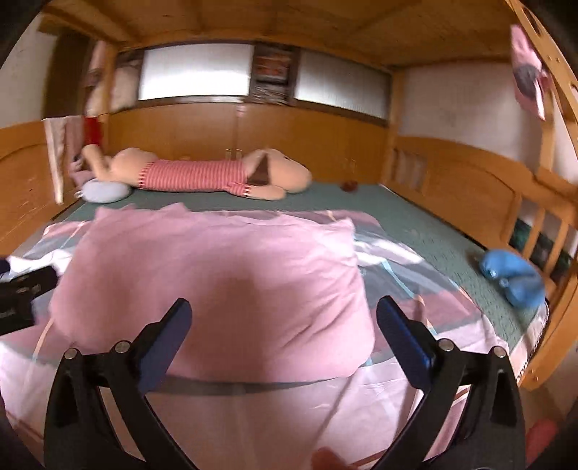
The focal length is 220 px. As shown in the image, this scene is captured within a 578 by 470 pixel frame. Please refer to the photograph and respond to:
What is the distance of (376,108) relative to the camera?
1.349 m

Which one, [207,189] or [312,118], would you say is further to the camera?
[312,118]

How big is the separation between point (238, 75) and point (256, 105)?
259 millimetres

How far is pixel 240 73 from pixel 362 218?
1.125 m

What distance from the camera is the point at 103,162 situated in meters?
0.783

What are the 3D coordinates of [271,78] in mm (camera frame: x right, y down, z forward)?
(-96, -1025, 1181)

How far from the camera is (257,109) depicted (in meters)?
1.150

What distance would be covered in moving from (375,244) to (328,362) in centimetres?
50.7

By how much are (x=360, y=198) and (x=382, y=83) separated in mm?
979

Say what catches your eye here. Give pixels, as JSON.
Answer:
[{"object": "pink sheet", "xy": [231, 285]}]

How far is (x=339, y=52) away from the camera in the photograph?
102.2 centimetres

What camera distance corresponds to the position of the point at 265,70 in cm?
114.4

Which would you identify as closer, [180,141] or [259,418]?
[259,418]

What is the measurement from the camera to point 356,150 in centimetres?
142.8

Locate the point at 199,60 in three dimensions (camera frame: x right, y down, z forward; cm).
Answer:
(-53.5, -108.7, 97.1)

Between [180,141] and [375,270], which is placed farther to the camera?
[180,141]

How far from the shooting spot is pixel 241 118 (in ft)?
3.781

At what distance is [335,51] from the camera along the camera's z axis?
40.07 inches
